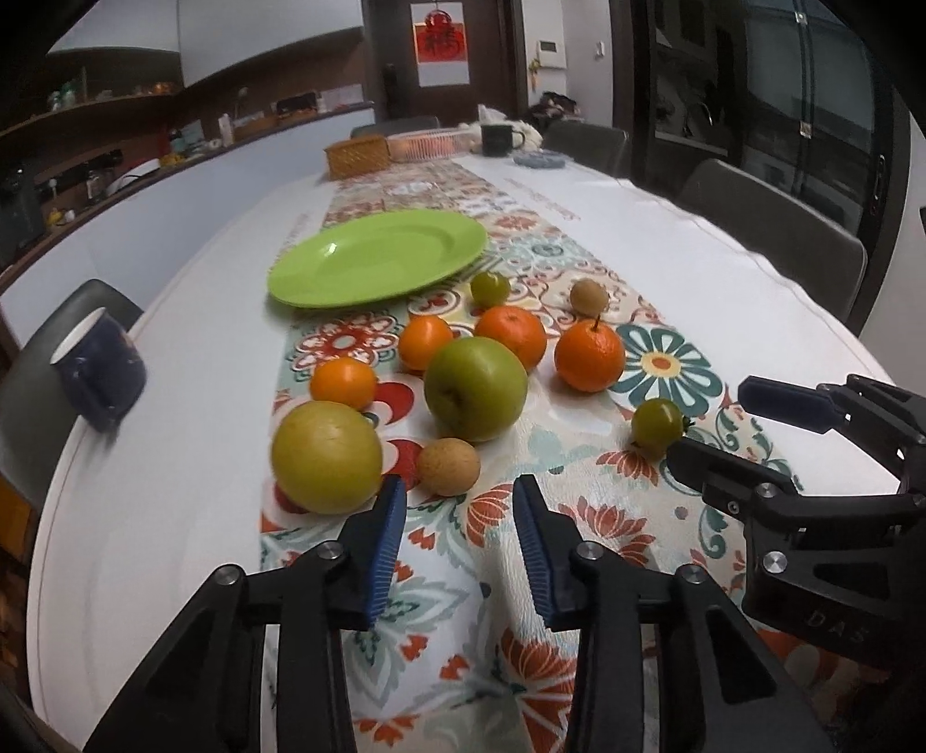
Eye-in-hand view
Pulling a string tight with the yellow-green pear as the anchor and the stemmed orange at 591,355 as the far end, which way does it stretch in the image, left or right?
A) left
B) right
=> B
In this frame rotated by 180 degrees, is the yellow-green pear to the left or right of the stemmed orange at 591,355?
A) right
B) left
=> A
